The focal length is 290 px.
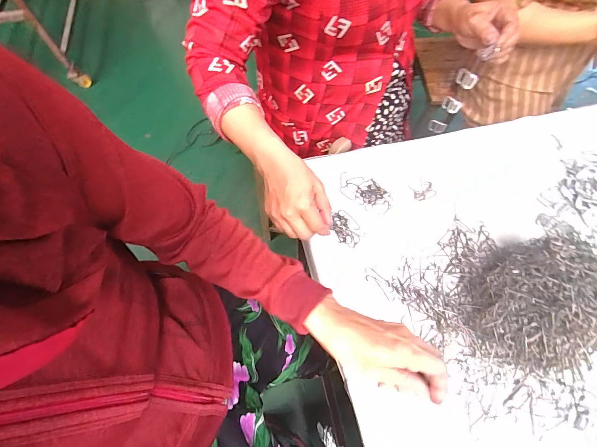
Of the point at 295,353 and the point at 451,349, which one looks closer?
the point at 451,349

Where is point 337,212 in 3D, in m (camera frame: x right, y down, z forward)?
(0.067, -0.019, 0.492)

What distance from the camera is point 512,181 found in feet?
1.73

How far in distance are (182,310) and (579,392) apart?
520 millimetres

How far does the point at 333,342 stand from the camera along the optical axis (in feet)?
0.91

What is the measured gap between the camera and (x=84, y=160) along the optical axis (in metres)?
0.20

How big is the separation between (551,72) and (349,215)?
712mm

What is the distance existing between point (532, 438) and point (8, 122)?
22.72 inches

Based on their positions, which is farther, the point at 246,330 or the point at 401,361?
the point at 246,330

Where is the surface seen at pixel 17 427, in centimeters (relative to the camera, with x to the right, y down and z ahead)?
(-16.8, 12.2, 17.3)

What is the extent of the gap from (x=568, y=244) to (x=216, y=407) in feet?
1.60

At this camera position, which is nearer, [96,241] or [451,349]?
[96,241]

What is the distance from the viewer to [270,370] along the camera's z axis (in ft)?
1.67

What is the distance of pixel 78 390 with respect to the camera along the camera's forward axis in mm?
202

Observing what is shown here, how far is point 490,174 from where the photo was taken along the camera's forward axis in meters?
0.53

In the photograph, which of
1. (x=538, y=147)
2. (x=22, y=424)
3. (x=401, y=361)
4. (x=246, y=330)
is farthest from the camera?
(x=538, y=147)

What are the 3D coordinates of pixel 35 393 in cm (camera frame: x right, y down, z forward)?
(-16.8, 10.9, 18.5)

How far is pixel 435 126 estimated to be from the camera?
1.950 ft

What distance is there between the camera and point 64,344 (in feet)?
0.53

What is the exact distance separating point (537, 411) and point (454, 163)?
0.39 meters

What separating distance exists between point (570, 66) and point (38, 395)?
1122 millimetres

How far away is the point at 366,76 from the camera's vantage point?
524mm

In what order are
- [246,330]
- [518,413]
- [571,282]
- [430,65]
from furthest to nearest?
[430,65] > [246,330] > [518,413] > [571,282]
